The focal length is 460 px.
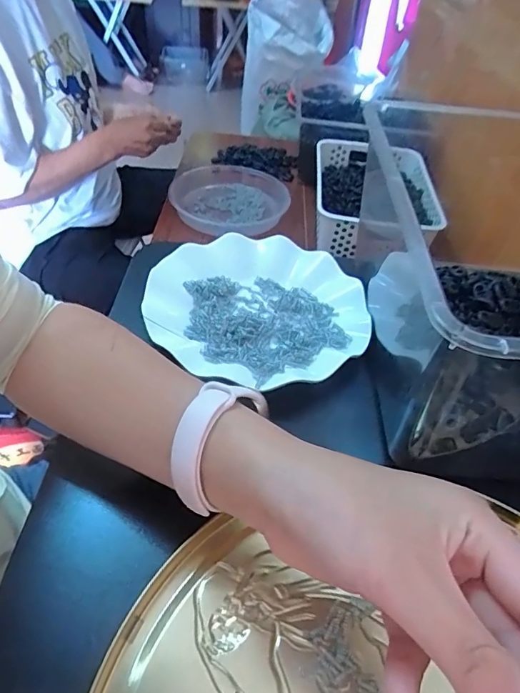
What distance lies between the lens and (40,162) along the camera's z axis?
889mm

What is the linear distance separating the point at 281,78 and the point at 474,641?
1.68 metres

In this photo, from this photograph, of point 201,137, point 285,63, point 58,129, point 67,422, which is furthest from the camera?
point 285,63

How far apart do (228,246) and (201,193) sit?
0.61 meters

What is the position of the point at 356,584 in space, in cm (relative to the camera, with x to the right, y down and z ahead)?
(3.4, 8.5, 16.5)

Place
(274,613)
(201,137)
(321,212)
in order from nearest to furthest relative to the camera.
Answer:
(274,613) → (321,212) → (201,137)

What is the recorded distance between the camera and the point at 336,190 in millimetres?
870

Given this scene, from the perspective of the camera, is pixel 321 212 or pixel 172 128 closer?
pixel 321 212

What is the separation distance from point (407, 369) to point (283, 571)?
171mm

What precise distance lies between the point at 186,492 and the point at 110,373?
0.270 feet

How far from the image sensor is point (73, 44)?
91.2 cm

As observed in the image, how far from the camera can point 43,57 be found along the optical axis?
2.658ft

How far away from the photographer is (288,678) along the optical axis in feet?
0.73

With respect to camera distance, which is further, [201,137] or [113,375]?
[201,137]

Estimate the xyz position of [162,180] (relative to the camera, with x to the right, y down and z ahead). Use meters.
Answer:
(-0.255, -0.434, 1.205)

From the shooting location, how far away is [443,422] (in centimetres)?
26.9

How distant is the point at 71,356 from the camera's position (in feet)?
0.87

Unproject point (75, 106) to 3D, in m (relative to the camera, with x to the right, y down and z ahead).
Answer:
(-0.353, -0.458, 0.880)

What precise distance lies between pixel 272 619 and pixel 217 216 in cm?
79.5

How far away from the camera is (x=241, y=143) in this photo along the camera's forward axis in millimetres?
1174

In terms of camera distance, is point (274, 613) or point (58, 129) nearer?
point (274, 613)

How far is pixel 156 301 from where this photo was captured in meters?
0.38

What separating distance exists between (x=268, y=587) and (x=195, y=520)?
0.183ft
